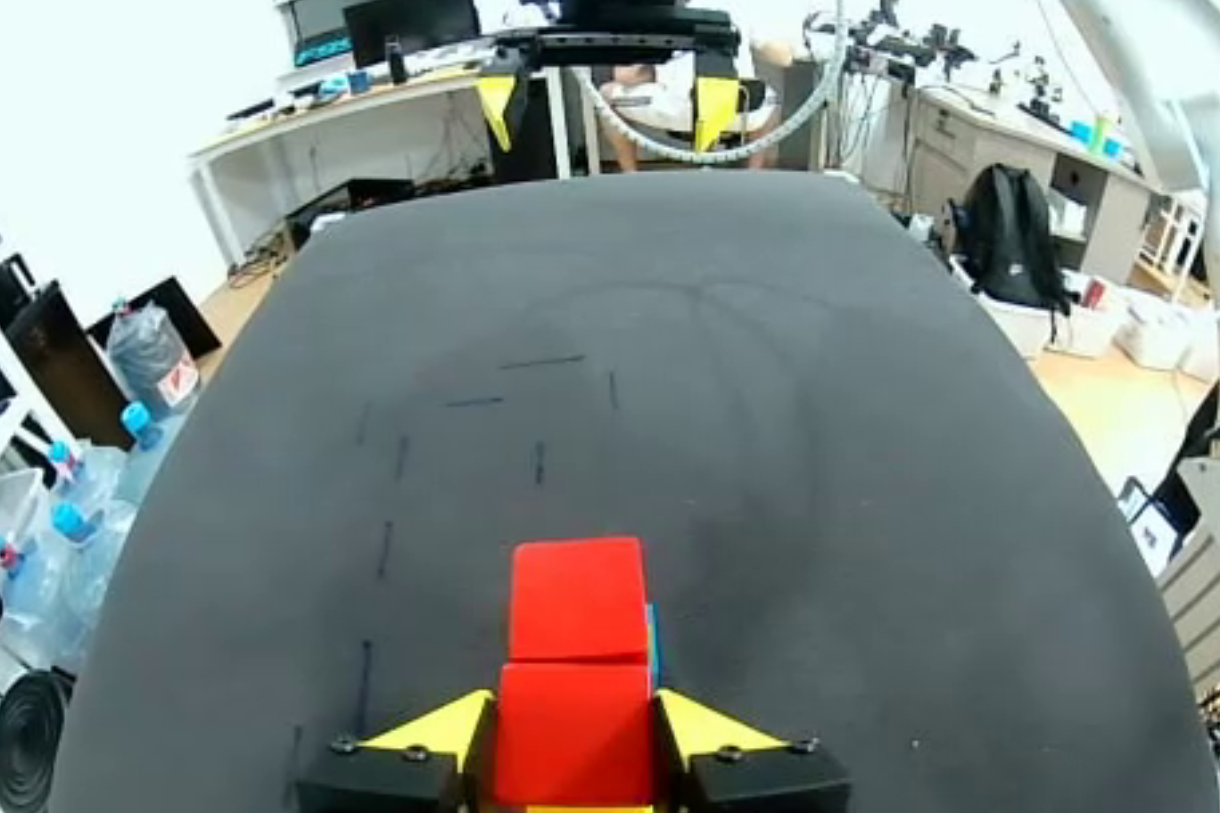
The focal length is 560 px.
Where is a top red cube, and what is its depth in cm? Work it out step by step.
Location: (579, 592)
Opposite edges: (512, 600), (643, 600)
Size in pixels = 643 − 512 = 131 px
Actual size ≈ 3.0 cm
Distance from the camera = focal length × actual size ÷ size in pixels = 560 × 3.0 ÷ 131 = 12.8 cm
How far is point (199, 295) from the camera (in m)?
2.173
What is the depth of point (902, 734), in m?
0.196
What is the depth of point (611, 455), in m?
0.315
